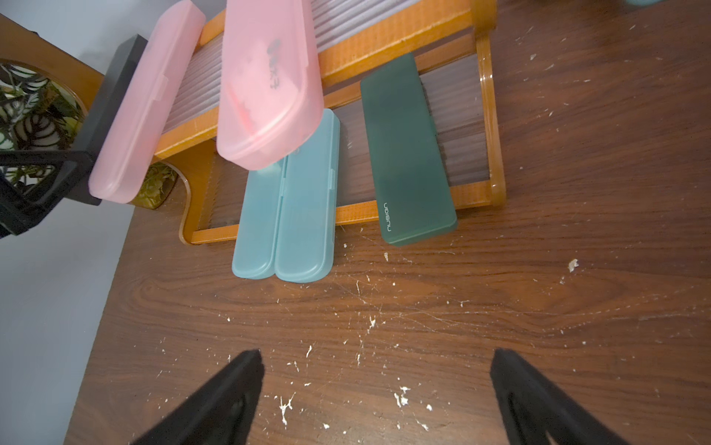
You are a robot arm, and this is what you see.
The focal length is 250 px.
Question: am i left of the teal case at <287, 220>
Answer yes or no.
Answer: no

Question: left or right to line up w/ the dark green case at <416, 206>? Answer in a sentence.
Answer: To bring the tool in line with the dark green case at <416, 206>, nudge it right.

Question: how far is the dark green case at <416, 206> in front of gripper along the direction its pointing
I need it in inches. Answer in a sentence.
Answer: Depth-wise, along the approach, the dark green case at <416, 206> lies in front of the fingers by 5.8 in.

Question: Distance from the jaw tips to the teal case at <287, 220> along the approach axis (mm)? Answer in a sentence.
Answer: The remaining forward travel before the fingers are even with the teal case at <287, 220> is 217 mm.

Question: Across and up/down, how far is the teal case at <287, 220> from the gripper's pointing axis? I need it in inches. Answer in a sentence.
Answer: The gripper should go 3.9 in to the left and 1.9 in down.

